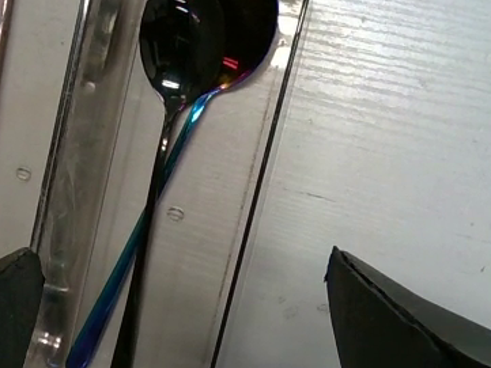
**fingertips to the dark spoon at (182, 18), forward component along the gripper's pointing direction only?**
112 mm.

